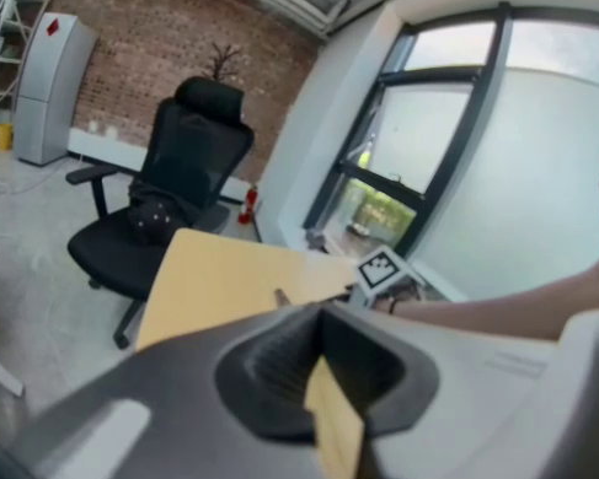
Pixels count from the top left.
Q: Point [317, 90] or point [260, 253]: which one is nearer the camera?
A: point [260, 253]
Q: What's the camera depth reading for point [386, 114]? Give it in m. Number only.
A: 1.185
Q: What's farther from the viewpoint: point [378, 258] or point [465, 269]?
A: point [465, 269]
Q: Tell me how far into the scene point [249, 187] sits, measured from the camera. Give it in m. Number only.
A: 2.451
Q: Depth of point [421, 58] from the viewer? Give it in m. Number only.
A: 0.901
Q: Find the real distance, not the image one, between point [386, 114] and point [317, 90]. Give it in m. Number only.
A: 0.787
